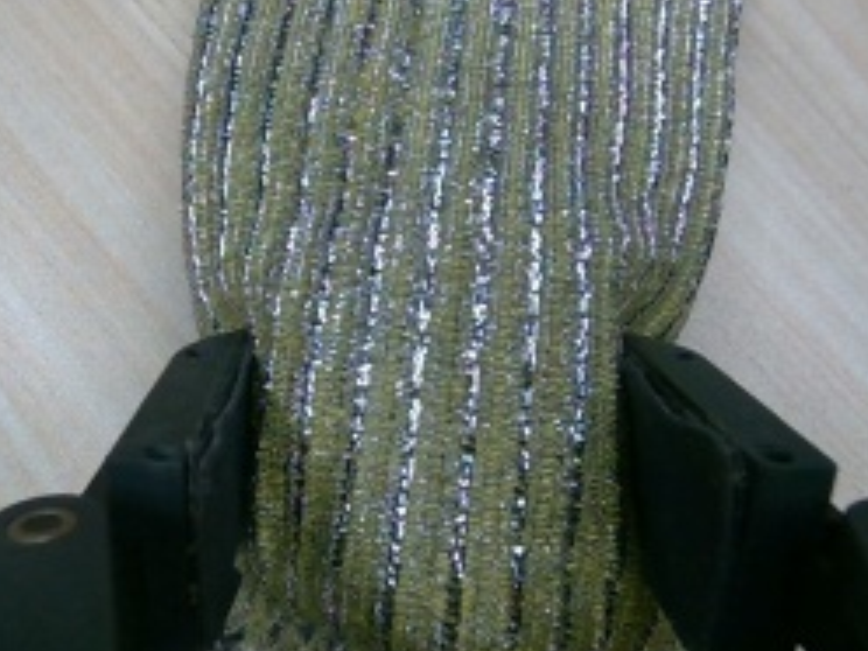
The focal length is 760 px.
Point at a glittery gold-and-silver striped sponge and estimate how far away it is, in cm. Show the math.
Location: (463, 82)
Edge pixels: (200, 316), (669, 334)
Span in the image = sqrt((669 - 200)^2 + (334 - 316)^2) = 469 px
Physical span ≈ 6.3 cm
Distance = focal length * physical span / span in the image = 760 * 6.3 / 469 = 10.2 cm
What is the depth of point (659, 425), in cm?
8.2
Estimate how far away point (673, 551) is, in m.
0.079
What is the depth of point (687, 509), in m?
0.076
